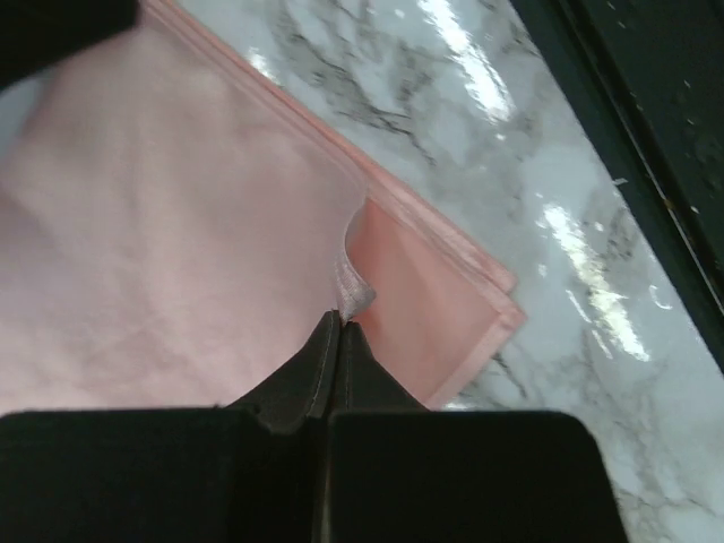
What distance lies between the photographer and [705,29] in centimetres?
17.2

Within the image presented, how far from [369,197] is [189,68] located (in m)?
0.11

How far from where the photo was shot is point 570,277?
19.1 cm

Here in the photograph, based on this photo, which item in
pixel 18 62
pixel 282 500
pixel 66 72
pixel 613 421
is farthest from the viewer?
pixel 66 72

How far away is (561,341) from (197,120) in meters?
0.20

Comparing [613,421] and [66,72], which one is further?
[66,72]

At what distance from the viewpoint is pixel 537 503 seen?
2.9cm

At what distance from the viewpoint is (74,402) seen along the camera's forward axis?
22.7 centimetres

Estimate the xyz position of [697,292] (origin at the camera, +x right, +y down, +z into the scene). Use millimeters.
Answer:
(139, 7, 183)

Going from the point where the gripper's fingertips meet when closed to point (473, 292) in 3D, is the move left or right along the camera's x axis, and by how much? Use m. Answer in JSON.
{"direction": "right", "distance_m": 0.055}

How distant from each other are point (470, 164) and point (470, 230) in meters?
0.03

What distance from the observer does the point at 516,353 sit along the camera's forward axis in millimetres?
198

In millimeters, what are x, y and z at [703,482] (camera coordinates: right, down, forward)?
(147, 89, 190)

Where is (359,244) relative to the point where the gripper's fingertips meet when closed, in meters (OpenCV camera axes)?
(0.004, -0.033, 0.054)

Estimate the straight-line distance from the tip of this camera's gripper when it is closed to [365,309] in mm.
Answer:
55

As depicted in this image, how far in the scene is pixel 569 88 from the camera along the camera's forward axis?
7.25 inches

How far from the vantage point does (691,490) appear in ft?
0.63

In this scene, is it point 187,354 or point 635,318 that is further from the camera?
point 187,354

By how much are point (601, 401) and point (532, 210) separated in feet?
0.29

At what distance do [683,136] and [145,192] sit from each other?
9.46 inches

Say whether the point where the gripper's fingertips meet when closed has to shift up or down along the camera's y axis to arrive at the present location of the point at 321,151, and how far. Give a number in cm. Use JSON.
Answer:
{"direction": "up", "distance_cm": 7.6}

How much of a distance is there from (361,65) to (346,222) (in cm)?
7.0

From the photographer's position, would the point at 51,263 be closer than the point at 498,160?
No

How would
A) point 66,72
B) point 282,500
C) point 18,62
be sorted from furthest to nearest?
point 66,72
point 18,62
point 282,500

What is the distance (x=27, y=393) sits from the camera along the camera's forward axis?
0.23 m

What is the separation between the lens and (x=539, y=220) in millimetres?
191

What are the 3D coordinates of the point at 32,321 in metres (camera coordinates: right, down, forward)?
(-0.172, 0.023, 0.226)
